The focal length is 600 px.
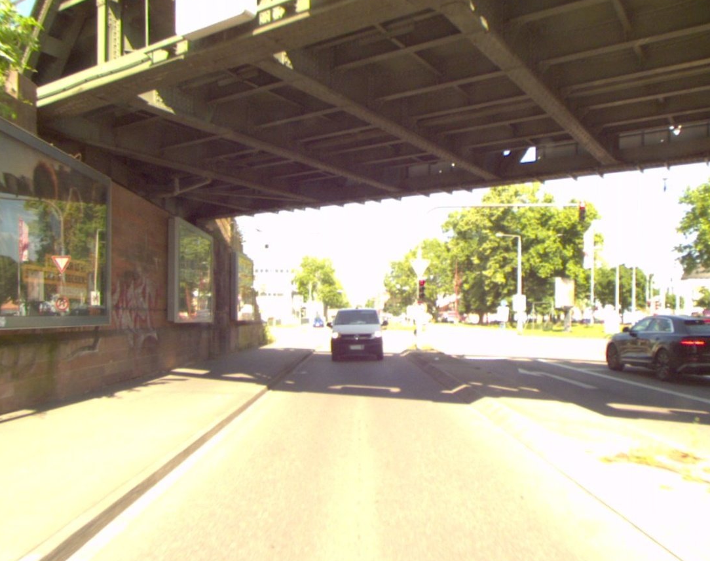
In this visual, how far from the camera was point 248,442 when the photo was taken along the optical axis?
7980 millimetres

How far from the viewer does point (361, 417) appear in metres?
9.66

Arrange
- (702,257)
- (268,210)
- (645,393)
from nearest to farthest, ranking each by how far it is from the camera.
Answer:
1. (645,393)
2. (268,210)
3. (702,257)

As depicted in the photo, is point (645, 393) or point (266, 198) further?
point (266, 198)

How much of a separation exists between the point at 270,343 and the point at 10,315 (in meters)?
23.1

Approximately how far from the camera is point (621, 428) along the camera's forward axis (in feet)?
27.3

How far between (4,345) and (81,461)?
10.8 feet

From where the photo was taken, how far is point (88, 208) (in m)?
10.9

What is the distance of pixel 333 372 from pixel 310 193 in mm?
5470

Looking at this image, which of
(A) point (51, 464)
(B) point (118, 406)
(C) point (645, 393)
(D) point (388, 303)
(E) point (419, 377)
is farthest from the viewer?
(D) point (388, 303)

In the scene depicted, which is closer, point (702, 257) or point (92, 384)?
point (92, 384)

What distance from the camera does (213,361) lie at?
20348mm

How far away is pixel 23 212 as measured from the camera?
29.0 feet

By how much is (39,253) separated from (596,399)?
10086 mm

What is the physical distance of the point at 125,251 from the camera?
13.4 meters

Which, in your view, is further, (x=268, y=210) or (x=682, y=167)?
(x=268, y=210)

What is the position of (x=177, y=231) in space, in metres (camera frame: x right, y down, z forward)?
(-4.61, -1.23, 16.10)

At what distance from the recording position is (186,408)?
1031 cm

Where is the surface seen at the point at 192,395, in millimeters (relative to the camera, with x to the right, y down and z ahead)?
(-3213, 2313, 11976)

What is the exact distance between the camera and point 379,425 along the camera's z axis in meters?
8.96

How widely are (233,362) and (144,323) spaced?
6.03 m

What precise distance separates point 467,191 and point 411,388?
240 inches

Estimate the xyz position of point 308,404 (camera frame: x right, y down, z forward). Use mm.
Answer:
(-857, 2388, 11372)
